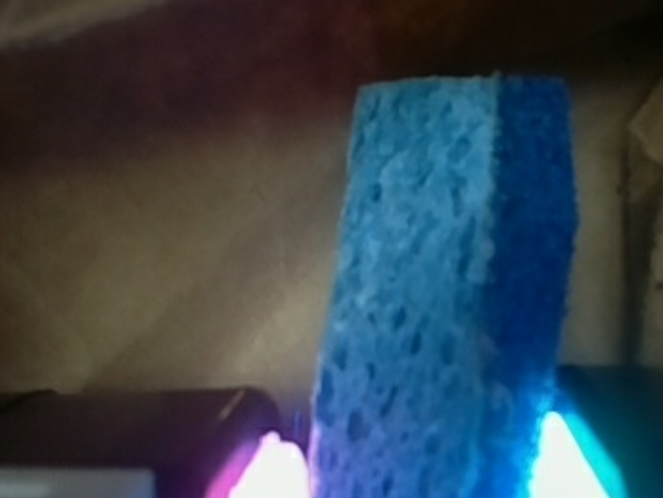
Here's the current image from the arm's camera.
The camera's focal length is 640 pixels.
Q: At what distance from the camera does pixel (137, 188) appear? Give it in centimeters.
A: around 7.7 cm
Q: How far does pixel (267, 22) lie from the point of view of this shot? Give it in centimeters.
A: around 7.6 cm
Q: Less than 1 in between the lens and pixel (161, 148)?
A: no
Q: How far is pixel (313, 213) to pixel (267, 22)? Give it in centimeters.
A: around 2.4 cm
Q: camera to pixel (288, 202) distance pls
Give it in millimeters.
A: around 77 mm
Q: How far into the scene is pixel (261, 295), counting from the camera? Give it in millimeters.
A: around 76 mm
